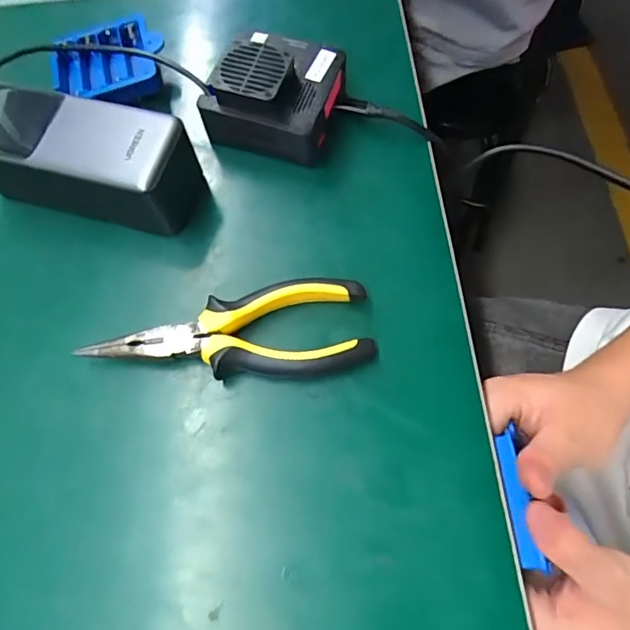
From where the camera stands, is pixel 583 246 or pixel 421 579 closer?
pixel 421 579

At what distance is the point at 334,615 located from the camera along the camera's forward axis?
224 mm

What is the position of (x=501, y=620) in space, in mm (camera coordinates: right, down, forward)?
(84, 137, 216)

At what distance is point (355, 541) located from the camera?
9.18 inches

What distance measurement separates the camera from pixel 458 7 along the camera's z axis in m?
0.573

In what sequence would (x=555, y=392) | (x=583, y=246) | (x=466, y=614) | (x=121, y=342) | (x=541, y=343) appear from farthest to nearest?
(x=583, y=246)
(x=541, y=343)
(x=555, y=392)
(x=121, y=342)
(x=466, y=614)

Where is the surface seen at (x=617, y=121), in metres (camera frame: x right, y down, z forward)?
(0.854, -0.549, 1.353)

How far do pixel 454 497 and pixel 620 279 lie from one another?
3.860 feet

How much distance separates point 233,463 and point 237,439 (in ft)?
0.040

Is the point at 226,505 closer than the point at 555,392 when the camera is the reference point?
Yes

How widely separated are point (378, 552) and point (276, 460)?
2.58 inches

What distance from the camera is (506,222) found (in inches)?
43.90

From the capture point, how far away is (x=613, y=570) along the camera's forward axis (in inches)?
9.09

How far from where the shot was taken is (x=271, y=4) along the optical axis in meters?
0.360

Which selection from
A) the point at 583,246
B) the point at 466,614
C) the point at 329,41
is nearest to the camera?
the point at 466,614

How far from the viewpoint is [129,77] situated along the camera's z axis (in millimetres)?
314

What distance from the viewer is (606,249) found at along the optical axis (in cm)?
115.5

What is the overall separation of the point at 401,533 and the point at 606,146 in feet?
5.135

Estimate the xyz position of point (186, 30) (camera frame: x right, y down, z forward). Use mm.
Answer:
(-104, -230, 381)

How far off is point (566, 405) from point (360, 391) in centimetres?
12.0

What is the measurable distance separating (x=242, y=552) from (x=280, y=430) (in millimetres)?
60

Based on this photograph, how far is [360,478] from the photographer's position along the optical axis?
0.800 feet
